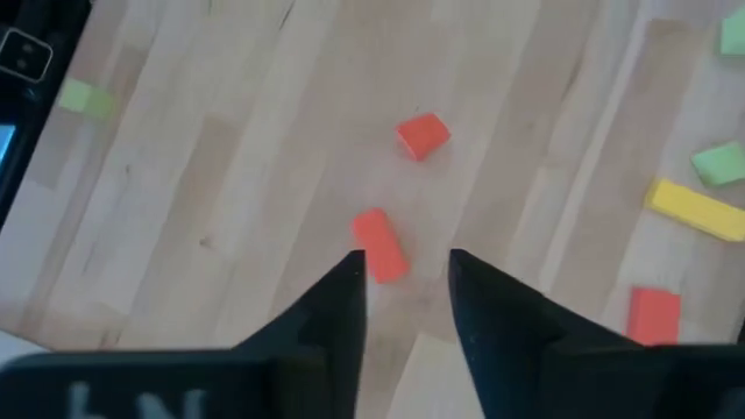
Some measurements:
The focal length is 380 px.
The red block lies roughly 223 mm from the fingertips.
